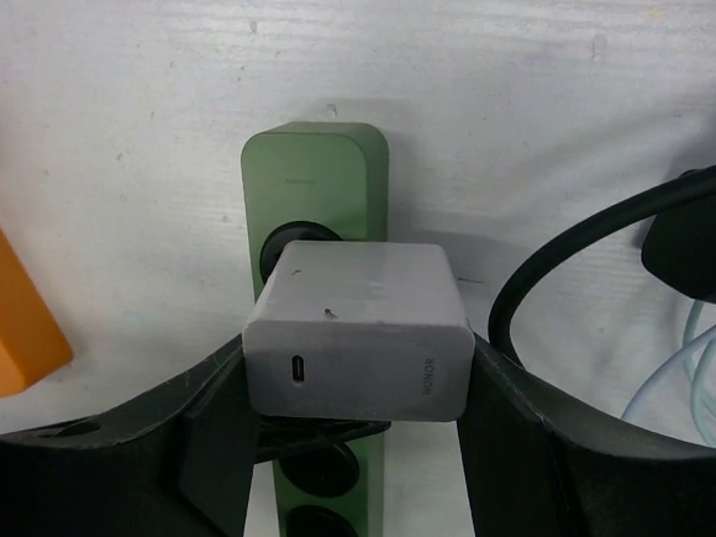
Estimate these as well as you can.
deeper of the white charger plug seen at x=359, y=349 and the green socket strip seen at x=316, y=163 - The green socket strip.
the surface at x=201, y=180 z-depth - 20.6 cm.
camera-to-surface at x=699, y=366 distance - 16.1 cm.
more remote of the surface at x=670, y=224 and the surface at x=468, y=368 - The surface at x=670, y=224.
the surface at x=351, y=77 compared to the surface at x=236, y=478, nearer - The surface at x=236, y=478.
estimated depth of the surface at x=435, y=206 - 18.2 cm.
